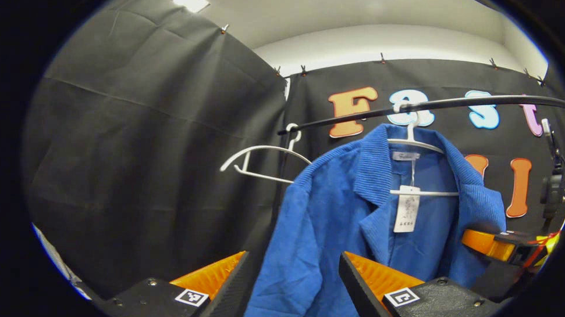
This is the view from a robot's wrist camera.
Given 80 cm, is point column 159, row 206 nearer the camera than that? yes
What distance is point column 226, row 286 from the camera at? 8.2 cm
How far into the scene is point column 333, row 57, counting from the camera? 166.0 cm
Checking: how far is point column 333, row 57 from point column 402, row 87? 122.9 cm
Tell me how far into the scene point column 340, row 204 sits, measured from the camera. 25.8 cm
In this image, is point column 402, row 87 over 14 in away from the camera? yes
